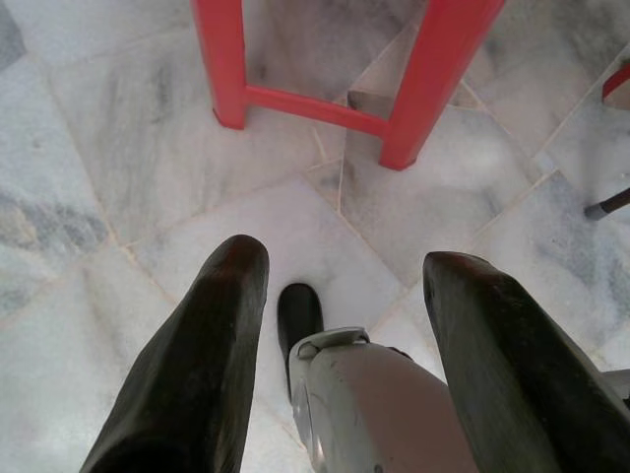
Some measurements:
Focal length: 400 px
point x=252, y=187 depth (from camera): 64.6 centimeters
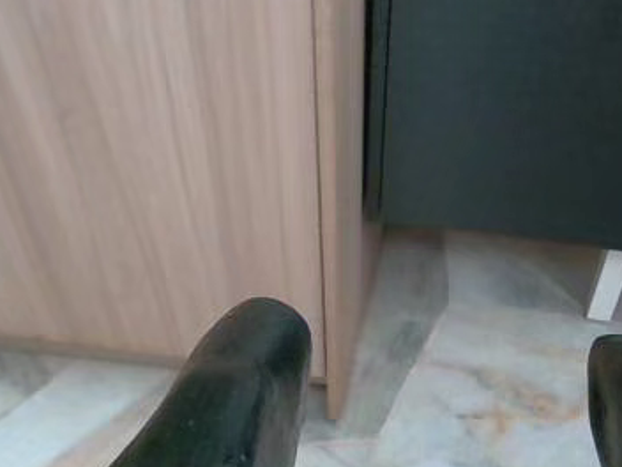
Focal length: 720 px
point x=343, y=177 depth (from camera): 74.4 centimeters
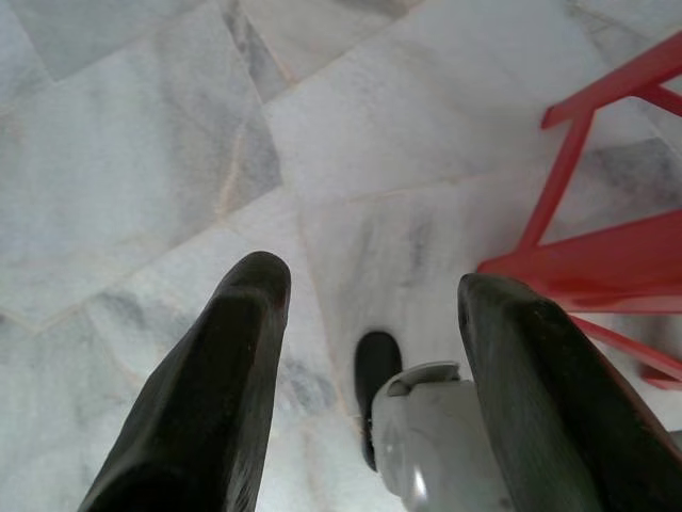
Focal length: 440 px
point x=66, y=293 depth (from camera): 64.4 centimeters
